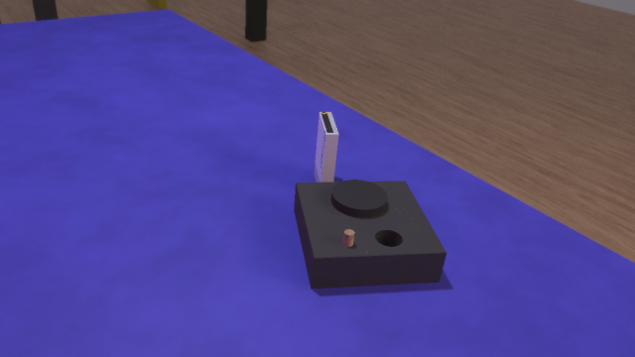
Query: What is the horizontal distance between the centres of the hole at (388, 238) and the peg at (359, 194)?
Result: ~4.4cm
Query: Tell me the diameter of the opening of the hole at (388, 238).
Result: ~1.8cm
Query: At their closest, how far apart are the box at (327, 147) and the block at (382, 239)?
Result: ~1.4cm
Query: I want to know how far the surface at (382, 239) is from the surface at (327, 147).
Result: ~8.7cm
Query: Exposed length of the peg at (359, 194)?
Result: ~0.7cm
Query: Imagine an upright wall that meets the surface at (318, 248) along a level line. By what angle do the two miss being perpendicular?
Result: ~0 degrees
